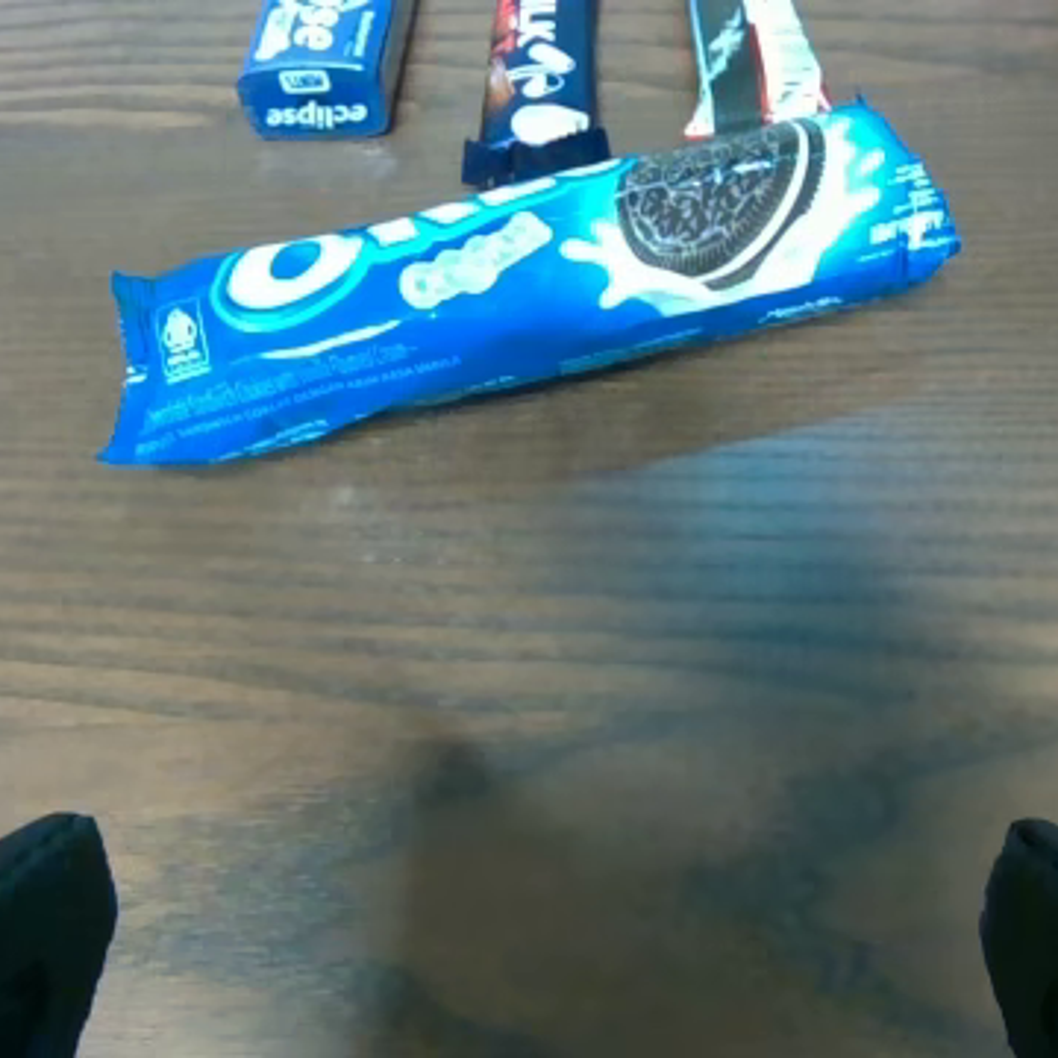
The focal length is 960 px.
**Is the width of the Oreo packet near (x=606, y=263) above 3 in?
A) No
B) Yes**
A) No

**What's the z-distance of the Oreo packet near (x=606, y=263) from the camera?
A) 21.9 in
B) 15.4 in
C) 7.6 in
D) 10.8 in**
C) 7.6 in

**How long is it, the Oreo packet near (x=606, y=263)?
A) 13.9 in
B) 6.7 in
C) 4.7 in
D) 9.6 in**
B) 6.7 in

